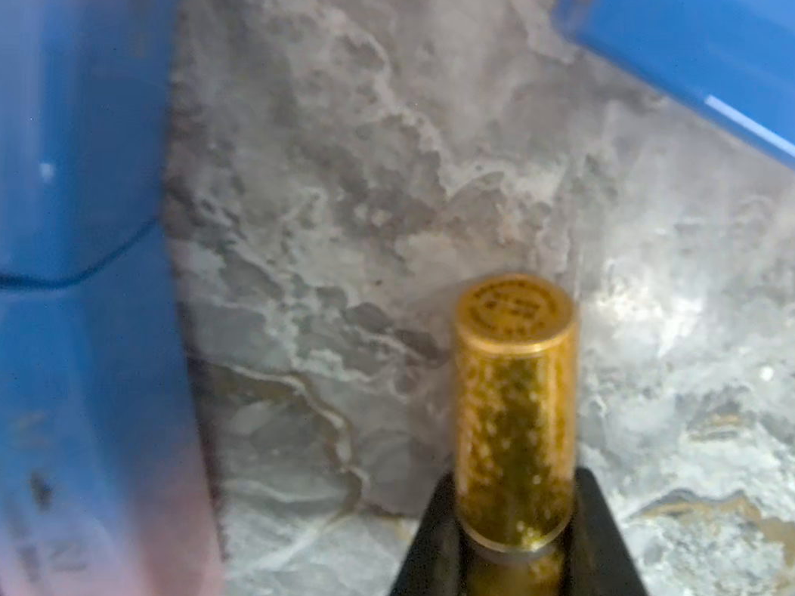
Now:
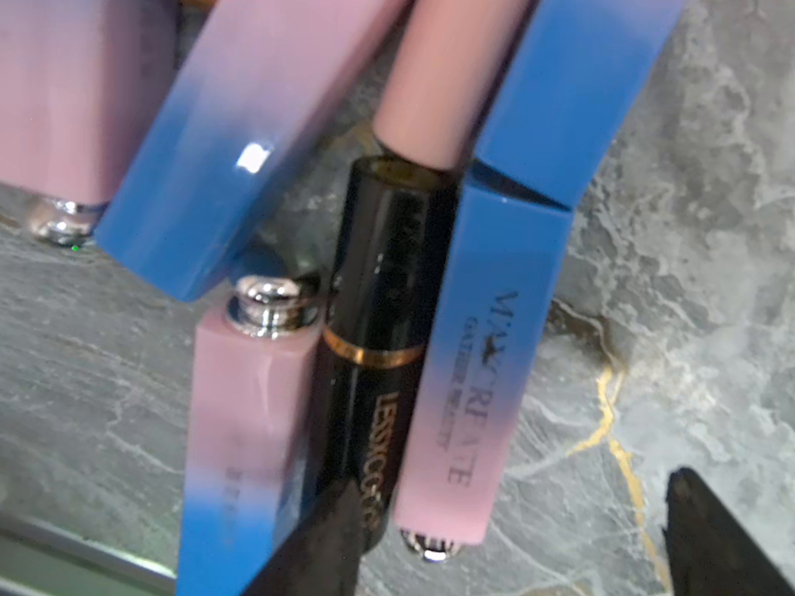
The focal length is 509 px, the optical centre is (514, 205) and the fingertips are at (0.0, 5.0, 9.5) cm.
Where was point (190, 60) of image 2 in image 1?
out of view
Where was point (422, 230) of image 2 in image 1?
out of view
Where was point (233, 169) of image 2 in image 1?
out of view
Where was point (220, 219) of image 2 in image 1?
out of view
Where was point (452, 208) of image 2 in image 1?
out of view
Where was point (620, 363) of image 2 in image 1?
[344, 419]
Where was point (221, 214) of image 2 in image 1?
out of view
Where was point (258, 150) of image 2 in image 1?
out of view
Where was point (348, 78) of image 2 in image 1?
out of view
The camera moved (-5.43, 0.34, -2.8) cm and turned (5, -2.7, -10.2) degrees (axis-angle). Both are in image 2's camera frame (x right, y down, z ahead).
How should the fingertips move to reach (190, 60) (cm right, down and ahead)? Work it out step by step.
Same point in image 1: out of view, so can't triangulate
Estimated depth ≈ 7.6 cm
Right of the camera ≈ -4.8 cm
Down from the camera ≈ -2.0 cm
Offset = (right, down, depth) − fingertips = (-4.8, -2.0, 7.6) − (0.0, 5.0, 9.5) = (-4.8, -7.0, -1.9) cm
Would closing now pinch that exact spot? no
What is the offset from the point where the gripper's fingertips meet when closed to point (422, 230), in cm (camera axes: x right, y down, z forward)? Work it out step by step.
Same point in image 1: out of view, so can't triangulate
Estimated depth ≈ 8.6 cm
Right of the camera = (x − centre x) × depth / focal length = (422 − 514) × 8.6 / 509 = -1.6 cm
Down from the camera = (y − centre y) × depth / focal length = (230 − 205) × 8.6 / 509 = 0.4 cm
Offset = (right, down, depth) − fingertips = (-1.6, 0.4, 8.6) − (0.0, 5.0, 9.5) = (-1.6, -4.6, -0.9) cm
Would closing now pinch that exact spot? no
